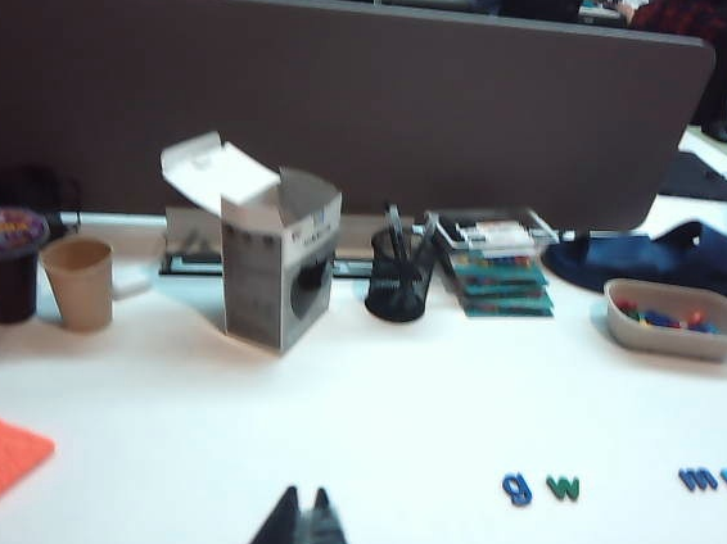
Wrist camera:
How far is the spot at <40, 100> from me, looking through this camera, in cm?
It's about 76.5 cm away.
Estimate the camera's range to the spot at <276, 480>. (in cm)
It's about 53.5 cm away.
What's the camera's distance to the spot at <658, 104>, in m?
Looks like 0.866 m.
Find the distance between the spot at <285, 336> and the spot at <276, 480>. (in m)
Straight line: 0.182 m.
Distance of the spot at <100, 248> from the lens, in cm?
The depth is 67.0 cm.
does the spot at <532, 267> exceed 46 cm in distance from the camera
Yes.
